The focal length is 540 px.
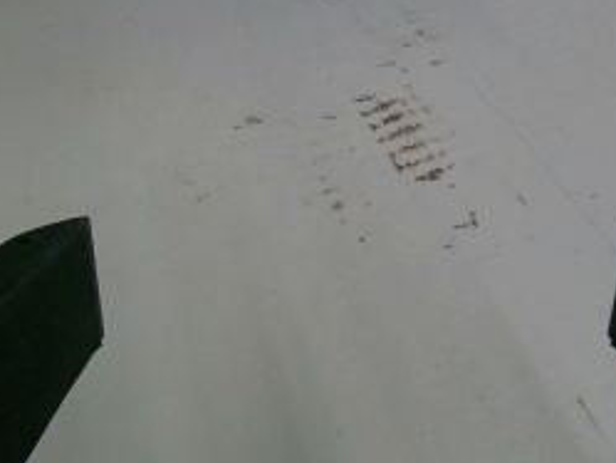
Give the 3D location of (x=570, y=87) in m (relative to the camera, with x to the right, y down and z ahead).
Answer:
(0.162, -0.089, 0.328)

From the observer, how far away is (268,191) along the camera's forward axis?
274 millimetres

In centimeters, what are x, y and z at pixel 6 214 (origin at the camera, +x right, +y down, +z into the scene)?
(-14.7, -0.9, 26.1)

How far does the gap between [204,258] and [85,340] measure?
0.534ft

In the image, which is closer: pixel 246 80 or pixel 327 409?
pixel 327 409

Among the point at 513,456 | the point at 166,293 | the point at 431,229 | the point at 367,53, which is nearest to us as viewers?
the point at 513,456

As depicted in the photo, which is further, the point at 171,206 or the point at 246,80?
the point at 246,80

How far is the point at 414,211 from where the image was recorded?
0.270 metres

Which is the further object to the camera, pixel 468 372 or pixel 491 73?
pixel 491 73

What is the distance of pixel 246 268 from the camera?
0.816 feet

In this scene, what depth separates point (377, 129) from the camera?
0.301 m

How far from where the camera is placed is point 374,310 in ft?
0.784

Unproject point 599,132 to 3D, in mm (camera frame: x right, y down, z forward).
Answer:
(168, -57, 306)

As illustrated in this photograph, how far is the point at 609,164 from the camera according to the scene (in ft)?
0.961

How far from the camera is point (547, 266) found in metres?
0.255

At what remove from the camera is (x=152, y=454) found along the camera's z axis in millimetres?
203

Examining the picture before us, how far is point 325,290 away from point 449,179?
94 millimetres

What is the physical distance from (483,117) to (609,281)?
11.3cm

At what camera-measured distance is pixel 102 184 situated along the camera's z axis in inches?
10.75

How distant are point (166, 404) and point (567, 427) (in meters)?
0.157

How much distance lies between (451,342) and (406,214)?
0.223 feet

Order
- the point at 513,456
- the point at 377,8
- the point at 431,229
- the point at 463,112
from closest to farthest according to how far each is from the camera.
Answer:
the point at 513,456 → the point at 431,229 → the point at 463,112 → the point at 377,8

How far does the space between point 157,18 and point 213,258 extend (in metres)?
0.194
